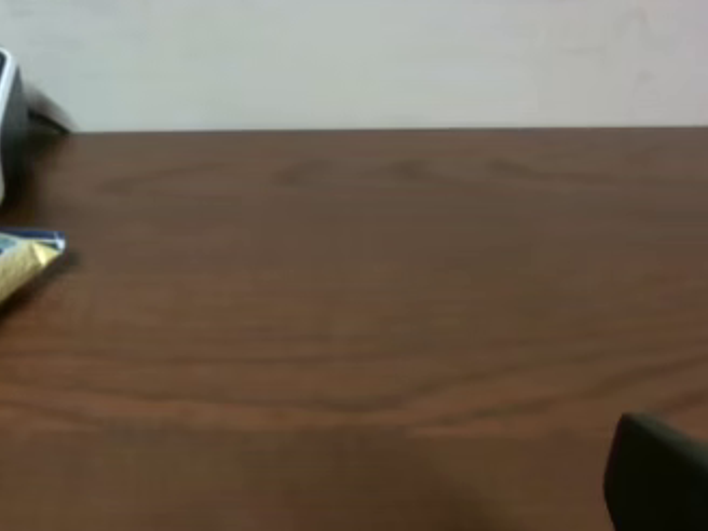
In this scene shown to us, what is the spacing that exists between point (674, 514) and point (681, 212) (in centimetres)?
45.8

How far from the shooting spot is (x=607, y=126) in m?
0.630

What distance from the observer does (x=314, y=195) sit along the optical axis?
0.507 m

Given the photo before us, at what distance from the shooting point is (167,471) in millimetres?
295

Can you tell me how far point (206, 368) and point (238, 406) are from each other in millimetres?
32

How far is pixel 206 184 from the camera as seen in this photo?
0.513 m

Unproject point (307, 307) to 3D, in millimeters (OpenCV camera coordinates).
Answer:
(-27, 23, 396)

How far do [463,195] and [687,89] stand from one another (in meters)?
0.238

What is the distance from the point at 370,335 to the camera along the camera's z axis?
0.379 meters

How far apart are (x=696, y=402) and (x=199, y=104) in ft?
1.370

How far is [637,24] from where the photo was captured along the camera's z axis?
22.91 inches

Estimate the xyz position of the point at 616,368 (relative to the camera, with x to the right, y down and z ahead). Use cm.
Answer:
(12.6, 5.0, 37.1)

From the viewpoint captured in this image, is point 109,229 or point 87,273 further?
point 109,229

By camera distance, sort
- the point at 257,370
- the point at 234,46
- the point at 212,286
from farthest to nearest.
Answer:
the point at 234,46 → the point at 212,286 → the point at 257,370

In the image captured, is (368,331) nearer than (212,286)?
Yes

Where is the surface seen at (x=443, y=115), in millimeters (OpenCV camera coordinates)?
(73, -128, 610)

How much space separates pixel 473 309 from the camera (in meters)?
0.403

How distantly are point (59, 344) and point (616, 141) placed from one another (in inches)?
18.29

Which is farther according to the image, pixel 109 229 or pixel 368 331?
pixel 109 229

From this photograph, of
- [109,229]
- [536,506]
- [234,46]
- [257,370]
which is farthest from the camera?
[234,46]

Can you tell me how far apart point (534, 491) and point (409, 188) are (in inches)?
10.45

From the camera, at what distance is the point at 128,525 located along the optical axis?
10.69 inches

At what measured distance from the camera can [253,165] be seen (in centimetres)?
54.4
